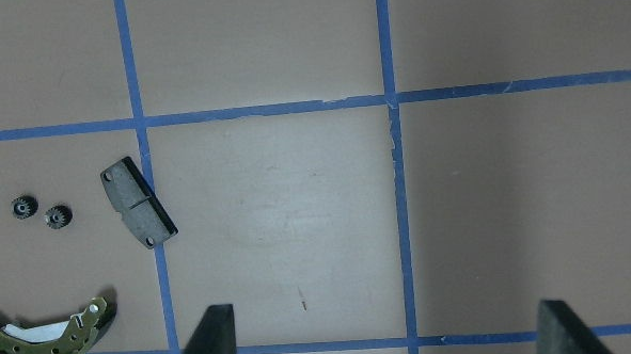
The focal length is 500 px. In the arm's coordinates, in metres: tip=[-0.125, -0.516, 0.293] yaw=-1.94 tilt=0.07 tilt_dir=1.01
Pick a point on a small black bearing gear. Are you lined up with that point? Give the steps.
Small black bearing gear: pixel (58, 218)
Going straight down, the gripper lands at: (383, 164)
Offset right in the picture ~ -0.317 m
Offset up in the picture ~ -0.050 m
Picture right, in the arm's axes = (cos(yaw), sin(yaw)) = (cos(-1.94), sin(-1.94)) = (-0.361, -0.933)
Picture up, in the arm's axes = (-sin(yaw), cos(yaw)) = (0.933, -0.361)
Move = offset right * picture right + offset up * picture up = -0.317 * (-0.361, -0.933) + (-0.050) * (0.933, -0.361) = (0.068, 0.314) m
Target = tip + move = (-0.125, -0.516) + (0.068, 0.314) = (-0.057, -0.202) m
Distance to move = sqrt(0.068**2 + 0.314**2) = 0.321 m
Lined up (within 0.02 m)? 0.321 >= 0.02, so no
